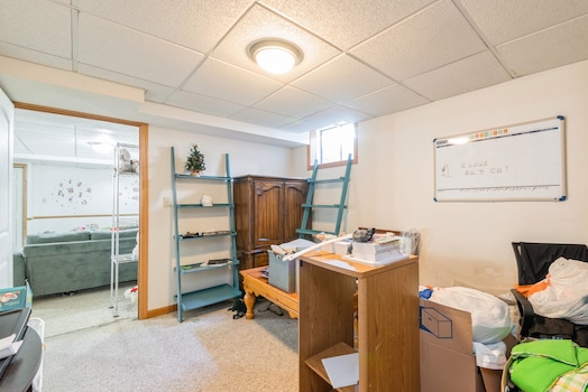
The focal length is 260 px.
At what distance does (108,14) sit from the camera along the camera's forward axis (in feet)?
4.88

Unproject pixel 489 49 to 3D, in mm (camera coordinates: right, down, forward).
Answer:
(1266, -939, 1610)

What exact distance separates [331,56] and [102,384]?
2.80 m

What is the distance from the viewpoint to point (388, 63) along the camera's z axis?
1.83m

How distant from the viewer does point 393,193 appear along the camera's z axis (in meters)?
2.77

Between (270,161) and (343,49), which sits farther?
(270,161)

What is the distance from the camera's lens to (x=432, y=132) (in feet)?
8.04

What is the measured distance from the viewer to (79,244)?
377cm

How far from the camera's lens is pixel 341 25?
4.84 ft

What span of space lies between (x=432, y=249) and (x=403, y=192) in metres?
0.65

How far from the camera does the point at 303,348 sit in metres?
1.51

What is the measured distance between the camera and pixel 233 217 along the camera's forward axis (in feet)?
11.7

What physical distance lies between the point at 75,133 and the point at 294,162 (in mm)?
3452

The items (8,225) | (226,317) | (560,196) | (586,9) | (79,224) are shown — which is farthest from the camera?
(79,224)

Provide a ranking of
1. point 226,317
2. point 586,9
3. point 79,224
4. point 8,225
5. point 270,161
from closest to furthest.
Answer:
point 586,9, point 8,225, point 226,317, point 270,161, point 79,224

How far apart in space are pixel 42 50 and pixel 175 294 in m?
2.49

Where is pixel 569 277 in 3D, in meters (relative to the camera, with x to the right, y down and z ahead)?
(1.67, 0.49, 1.42)

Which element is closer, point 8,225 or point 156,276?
point 8,225

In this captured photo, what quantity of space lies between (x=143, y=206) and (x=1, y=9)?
1889 millimetres

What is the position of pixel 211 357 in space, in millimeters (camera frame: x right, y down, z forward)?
(-664, 1339, 2175)

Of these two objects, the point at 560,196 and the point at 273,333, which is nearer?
the point at 560,196

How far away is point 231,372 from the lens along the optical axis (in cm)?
198

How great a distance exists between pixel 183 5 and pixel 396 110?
82.4 inches
